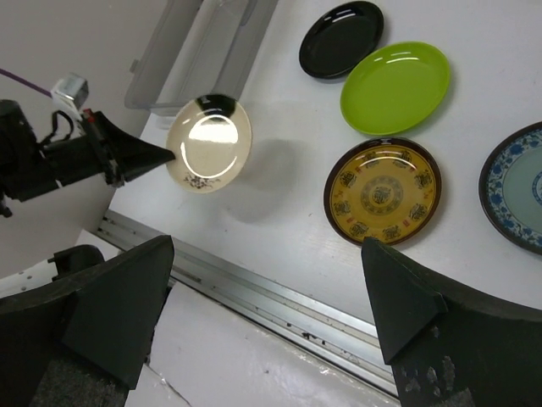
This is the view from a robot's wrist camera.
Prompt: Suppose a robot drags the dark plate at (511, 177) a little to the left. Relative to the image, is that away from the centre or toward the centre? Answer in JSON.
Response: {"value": "toward the centre"}

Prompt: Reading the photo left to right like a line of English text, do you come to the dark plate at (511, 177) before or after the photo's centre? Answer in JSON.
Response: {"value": "after"}

